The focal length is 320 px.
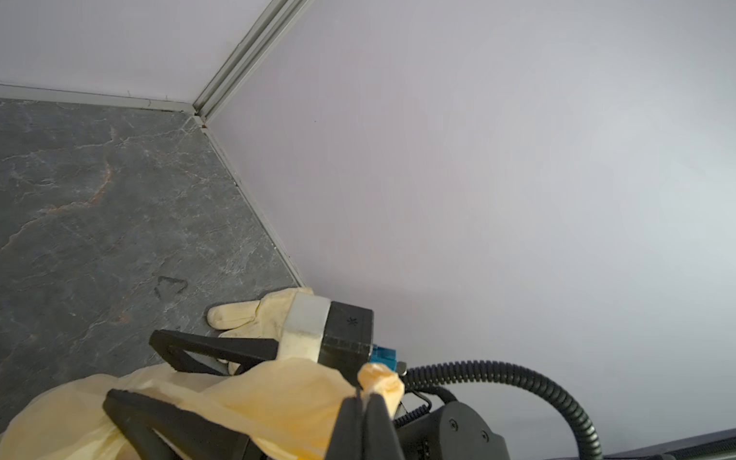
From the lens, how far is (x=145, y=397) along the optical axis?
0.16 m

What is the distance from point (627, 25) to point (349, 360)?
61.2cm

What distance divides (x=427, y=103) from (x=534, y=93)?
0.565ft

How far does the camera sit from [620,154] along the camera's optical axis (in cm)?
52.9

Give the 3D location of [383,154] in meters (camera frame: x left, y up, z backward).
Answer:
(-0.029, 0.138, -0.637)

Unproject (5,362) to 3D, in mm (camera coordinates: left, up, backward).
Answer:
(340, -116, -291)

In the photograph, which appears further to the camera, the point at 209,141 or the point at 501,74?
the point at 209,141

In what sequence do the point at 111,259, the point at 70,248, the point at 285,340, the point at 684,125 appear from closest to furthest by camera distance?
the point at 285,340 → the point at 70,248 → the point at 111,259 → the point at 684,125

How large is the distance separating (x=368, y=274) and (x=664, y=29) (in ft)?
1.96

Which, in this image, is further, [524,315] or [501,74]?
[524,315]

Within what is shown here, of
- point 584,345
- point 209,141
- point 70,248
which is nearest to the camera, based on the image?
point 70,248

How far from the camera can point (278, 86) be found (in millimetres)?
668

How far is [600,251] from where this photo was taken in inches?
22.41

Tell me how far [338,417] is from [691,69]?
2.190 feet

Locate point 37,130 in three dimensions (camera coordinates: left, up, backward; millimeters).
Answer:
(432, 121, -408)

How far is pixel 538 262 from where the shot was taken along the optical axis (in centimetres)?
60.2

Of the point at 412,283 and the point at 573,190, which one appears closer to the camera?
the point at 573,190

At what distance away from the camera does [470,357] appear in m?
0.68

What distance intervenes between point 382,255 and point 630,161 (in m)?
0.44

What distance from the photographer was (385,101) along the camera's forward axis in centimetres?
61.3

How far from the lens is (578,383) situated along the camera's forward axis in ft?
2.07

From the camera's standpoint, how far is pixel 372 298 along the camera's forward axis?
716 mm

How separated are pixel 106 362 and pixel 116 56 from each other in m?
0.42
